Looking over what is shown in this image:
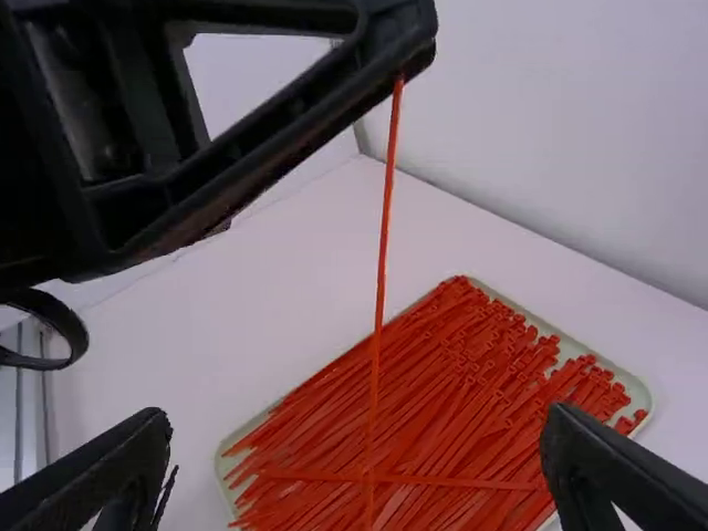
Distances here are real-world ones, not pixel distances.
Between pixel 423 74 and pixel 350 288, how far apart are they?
13.82 inches

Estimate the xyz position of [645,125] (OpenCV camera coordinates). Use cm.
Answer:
(29.4, -14.7, 43.5)

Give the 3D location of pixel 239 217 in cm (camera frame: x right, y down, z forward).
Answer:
(-21.6, -9.9, 81.0)

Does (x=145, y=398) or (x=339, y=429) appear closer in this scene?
(x=339, y=429)

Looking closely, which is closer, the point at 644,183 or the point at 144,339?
the point at 644,183

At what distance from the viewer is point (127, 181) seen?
0.077 meters

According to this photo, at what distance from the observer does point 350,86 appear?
8.2 centimetres

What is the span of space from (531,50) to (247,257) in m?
0.502

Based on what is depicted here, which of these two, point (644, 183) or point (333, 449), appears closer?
point (333, 449)

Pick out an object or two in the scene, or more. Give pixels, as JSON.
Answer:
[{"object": "single red cable tie", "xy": [383, 242]}]

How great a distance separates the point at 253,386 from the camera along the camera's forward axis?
1.704ft

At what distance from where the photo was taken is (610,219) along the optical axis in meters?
0.522

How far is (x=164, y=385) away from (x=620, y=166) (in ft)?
1.987

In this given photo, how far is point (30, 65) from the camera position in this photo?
7.2 centimetres

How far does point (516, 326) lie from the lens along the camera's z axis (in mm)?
490

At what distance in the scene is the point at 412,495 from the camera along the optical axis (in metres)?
0.380

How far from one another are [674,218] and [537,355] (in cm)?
20.6

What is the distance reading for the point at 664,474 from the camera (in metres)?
0.063
